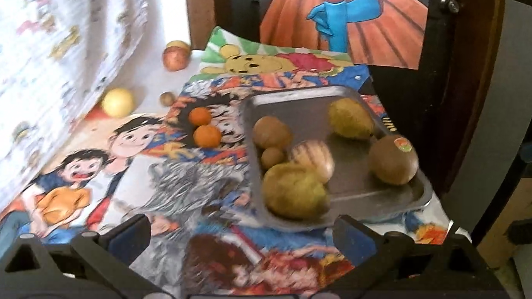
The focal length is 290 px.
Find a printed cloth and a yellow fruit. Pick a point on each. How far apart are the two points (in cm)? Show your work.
Printed cloth: pixel (38, 16), depth ~ 26.8 cm
Yellow fruit: pixel (313, 153), depth ~ 29.4 cm
Difference across the image ~ 37.6 cm
Depth difference = 29.4 - 26.8 = 2.6 cm
Straight-line distance = sqrt(difference across the image**2 + depth difference**2) = sqrt(37.6**2 + 2.6**2) = 37.7 cm
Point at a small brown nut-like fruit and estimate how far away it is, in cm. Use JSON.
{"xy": [167, 98], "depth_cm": 49.8}
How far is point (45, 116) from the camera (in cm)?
31.4
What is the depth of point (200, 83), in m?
0.57
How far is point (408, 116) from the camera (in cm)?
101.1
